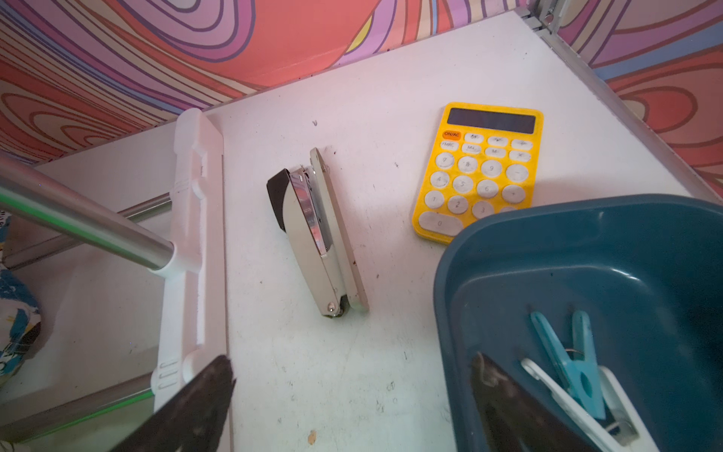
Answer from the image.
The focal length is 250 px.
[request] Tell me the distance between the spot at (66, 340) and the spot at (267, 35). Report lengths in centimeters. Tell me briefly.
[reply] The 3D distance between the spot at (66, 340) and the spot at (267, 35) comes to 40.0 cm.
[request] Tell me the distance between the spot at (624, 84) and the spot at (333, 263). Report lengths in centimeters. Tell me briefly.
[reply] The 3D distance between the spot at (624, 84) and the spot at (333, 263) comes to 39.2 cm.
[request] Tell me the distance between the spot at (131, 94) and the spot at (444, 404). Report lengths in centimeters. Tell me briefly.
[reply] The 3D distance between the spot at (131, 94) and the spot at (444, 404) comes to 53.0 cm.
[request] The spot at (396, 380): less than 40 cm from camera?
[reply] yes
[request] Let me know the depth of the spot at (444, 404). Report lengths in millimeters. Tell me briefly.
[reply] The spot at (444, 404) appears at a camera distance of 170 mm.
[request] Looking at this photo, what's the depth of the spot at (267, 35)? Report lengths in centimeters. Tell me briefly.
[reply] The spot at (267, 35) appears at a camera distance of 34.4 cm.
